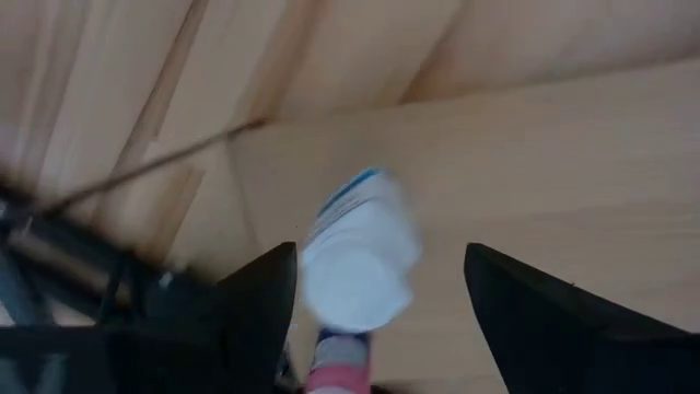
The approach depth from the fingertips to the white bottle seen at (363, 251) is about 27 mm.
